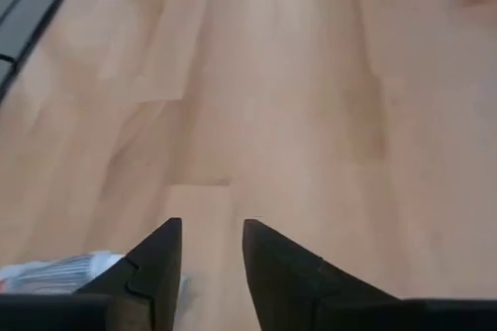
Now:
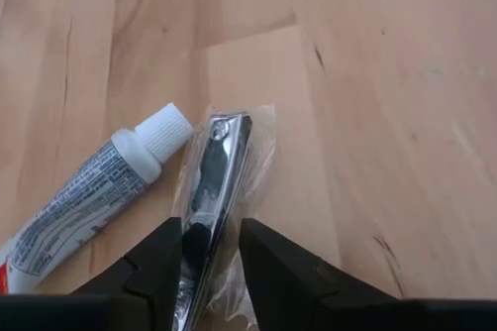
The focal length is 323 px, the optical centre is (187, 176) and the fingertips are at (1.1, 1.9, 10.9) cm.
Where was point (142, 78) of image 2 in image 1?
[123, 199]
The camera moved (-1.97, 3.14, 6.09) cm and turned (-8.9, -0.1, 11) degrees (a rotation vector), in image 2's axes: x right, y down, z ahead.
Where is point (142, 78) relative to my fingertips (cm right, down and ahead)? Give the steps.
Same point in image 1: (123, 199)
Lens distortion: small
Corrected for the turn = (123, 199) rotated by (8.9, 0.1, -11) degrees = (124, 161)
Disparity in y = 161 - 78 = 83 px
Pixels from centre = 161 - 176 = -15 px
Depth = (focal length * move down - pixels from centre * move ahead) / disparity = (323 * 3.14 - (-15) * 6.09) / 83 = (1014.22 - (-91.35)) / 83 = 1105.57 / 83 = 13.3 cm
Right of the camera = (x - centre x) * depth / focal length = (142 - 187) * 13.3 / 323 = -1.9 cm
Down from the camera = (y - centre y) * depth / focal length = (78 - 176) * 13.3 / 323 = -4.0 cm
From the fingertips = (right, down, depth) - fingertips = (-1.9, -4.0, 13.3) - (1.1, 1.9, 10.9) = (-3.0, -5.9, 2.4) cm
Between the fingers? no
